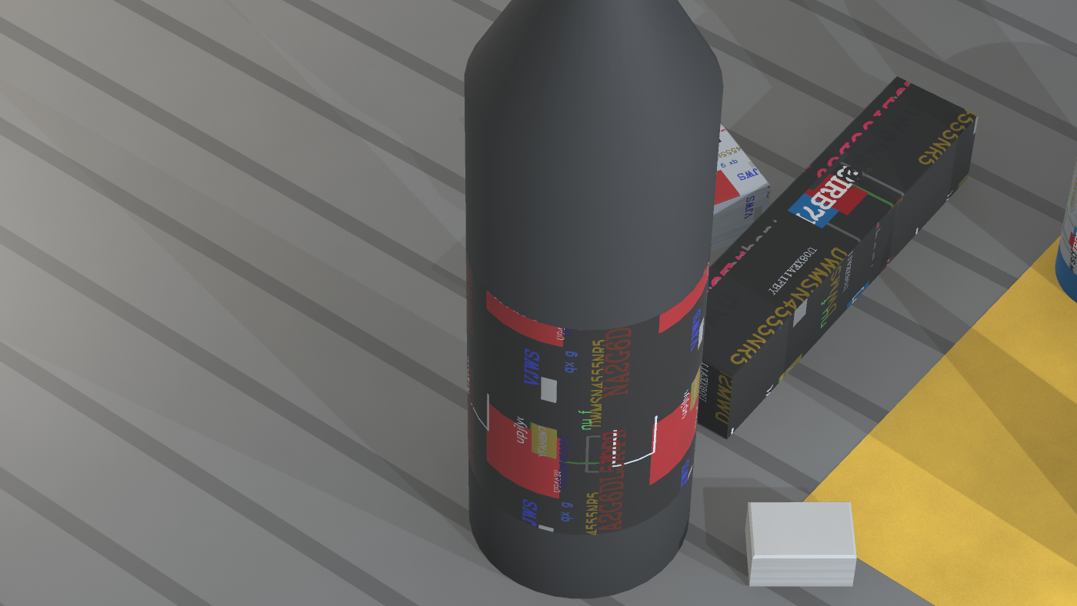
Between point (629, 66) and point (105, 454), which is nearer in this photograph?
point (629, 66)

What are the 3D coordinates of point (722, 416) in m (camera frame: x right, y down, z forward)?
(0.074, 0.046, 1.165)

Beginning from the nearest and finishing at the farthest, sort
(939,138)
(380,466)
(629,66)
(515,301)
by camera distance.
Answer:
1. (629,66)
2. (515,301)
3. (380,466)
4. (939,138)

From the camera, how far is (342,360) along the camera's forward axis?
120.1 centimetres

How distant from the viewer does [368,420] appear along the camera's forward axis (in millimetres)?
1179

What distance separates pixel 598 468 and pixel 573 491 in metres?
0.016

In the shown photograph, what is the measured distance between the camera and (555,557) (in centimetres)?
110.1

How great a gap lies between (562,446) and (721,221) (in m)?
0.213

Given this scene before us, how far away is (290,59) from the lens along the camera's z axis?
1.327 meters

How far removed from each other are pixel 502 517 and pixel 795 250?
0.183 m

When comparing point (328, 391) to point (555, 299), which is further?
point (328, 391)

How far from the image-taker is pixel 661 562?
3.685 ft

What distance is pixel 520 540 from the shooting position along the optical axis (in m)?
1.102

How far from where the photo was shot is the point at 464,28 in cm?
134.3

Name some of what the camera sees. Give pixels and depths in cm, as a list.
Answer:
- block (800, 544): 111.3 cm

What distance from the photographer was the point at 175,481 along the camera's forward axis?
1.156 metres

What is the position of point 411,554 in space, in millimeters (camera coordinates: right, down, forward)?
(-50, 99, 1132)

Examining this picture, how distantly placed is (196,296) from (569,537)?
22.6 cm
